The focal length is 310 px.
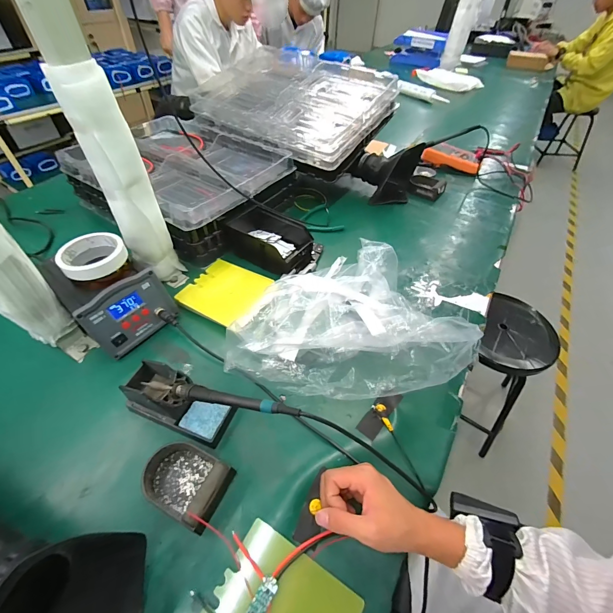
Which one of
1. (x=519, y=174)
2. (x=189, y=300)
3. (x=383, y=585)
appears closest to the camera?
(x=383, y=585)

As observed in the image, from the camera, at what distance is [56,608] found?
28.1cm

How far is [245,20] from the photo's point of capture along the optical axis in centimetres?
151.6

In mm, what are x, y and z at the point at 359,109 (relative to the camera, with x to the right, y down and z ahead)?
(143, -530, 835)

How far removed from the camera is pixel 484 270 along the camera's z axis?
699 millimetres

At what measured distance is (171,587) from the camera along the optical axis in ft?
1.125

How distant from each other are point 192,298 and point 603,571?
638 mm

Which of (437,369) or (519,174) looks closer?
(437,369)

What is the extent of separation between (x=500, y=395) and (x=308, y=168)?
1.314m

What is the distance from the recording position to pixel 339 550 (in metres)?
0.359

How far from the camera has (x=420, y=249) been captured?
766mm

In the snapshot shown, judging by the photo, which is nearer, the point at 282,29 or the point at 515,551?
the point at 515,551

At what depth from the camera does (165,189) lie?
71.5 cm

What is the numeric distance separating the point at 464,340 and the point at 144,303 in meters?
0.520

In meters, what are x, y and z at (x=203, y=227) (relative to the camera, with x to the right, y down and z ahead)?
(-0.208, -0.160, 0.626)

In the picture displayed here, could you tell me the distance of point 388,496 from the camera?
33.2cm

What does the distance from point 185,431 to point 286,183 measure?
0.633 m

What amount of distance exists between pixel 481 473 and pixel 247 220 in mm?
1279

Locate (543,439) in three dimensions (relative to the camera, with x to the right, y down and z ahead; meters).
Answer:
(0.965, 0.540, 1.266)

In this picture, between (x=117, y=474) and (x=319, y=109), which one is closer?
(x=117, y=474)

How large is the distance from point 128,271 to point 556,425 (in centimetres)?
166.5

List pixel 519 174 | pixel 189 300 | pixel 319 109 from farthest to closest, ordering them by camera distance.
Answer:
pixel 519 174 → pixel 319 109 → pixel 189 300

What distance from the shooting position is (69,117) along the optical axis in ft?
1.402
